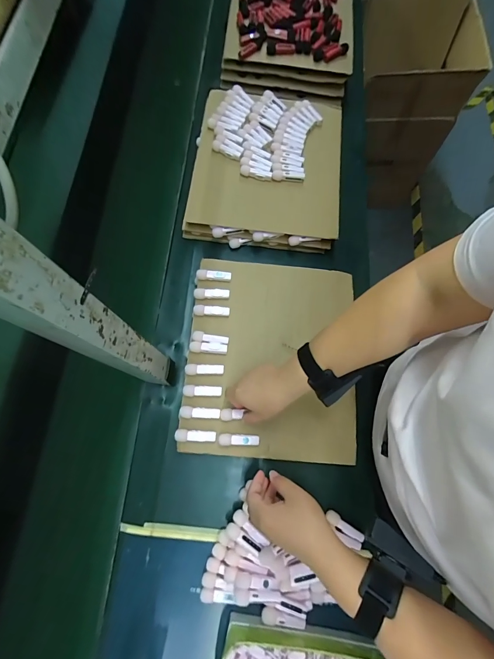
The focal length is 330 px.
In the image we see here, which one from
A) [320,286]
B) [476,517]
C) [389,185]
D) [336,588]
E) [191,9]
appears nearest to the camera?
[476,517]

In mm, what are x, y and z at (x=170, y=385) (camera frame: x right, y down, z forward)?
(-134, 98, 571)

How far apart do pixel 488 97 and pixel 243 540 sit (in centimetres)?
233.4

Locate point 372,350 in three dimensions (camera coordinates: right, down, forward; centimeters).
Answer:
(14.8, 2.5, 38.5)

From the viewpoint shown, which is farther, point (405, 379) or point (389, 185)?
point (389, 185)

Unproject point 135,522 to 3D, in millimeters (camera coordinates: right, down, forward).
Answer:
(-175, 303, 512)

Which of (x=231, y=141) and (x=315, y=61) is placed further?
(x=315, y=61)

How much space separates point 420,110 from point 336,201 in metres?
0.704

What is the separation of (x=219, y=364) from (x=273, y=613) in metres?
0.367

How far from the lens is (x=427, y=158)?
1301mm

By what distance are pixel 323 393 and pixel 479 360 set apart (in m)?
0.242

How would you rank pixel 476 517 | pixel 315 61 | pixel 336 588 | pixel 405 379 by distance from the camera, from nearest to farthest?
1. pixel 476 517
2. pixel 336 588
3. pixel 405 379
4. pixel 315 61

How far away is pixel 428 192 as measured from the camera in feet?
5.077

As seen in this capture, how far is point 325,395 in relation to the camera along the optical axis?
18.31 inches

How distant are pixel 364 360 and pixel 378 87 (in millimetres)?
978

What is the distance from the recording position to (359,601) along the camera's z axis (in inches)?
12.65

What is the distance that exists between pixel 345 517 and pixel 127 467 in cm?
36.9

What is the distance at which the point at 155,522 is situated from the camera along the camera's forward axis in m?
0.515

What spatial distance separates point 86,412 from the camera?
552 millimetres

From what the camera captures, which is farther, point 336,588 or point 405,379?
point 405,379

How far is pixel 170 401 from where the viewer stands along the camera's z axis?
1.867 feet

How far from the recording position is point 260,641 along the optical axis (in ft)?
1.435

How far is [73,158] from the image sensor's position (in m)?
0.976
